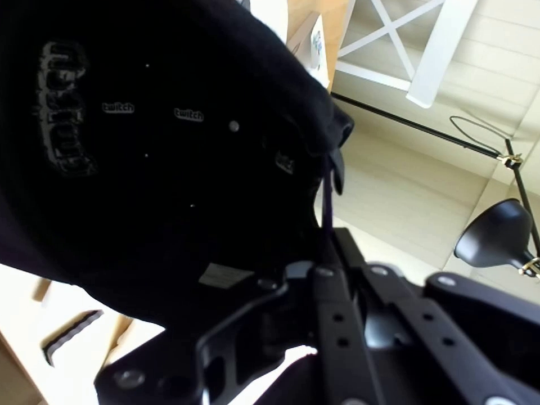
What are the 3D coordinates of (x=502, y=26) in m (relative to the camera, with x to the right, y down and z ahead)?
(0.738, -0.560, 1.348)

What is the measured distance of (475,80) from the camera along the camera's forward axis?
1.46 m

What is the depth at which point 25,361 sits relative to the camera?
1.969 feet

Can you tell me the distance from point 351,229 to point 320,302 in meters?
1.38

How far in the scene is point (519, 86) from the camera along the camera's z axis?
1408mm

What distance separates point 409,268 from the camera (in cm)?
133.5

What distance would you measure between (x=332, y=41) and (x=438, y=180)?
896 millimetres

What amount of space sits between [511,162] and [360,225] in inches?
20.89

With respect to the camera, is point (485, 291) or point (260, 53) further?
point (260, 53)

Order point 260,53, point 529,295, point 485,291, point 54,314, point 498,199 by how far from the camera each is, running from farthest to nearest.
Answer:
point 498,199, point 529,295, point 54,314, point 260,53, point 485,291

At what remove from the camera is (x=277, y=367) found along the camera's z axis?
0.397 feet

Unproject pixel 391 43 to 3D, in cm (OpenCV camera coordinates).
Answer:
(41.8, -55.0, 144.3)

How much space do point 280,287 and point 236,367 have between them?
0.03 meters

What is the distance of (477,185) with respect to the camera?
1.61 meters

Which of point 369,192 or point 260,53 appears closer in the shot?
point 260,53

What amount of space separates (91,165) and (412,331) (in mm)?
219

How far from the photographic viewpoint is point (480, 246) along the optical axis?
1.02m

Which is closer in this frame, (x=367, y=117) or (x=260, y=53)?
(x=260, y=53)

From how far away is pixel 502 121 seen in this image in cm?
148.9

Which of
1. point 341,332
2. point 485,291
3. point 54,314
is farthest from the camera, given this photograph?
point 54,314

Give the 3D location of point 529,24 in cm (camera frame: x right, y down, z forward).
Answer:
(79.9, -54.9, 130.7)

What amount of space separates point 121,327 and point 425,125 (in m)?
1.31

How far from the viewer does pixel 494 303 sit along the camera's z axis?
0.363ft
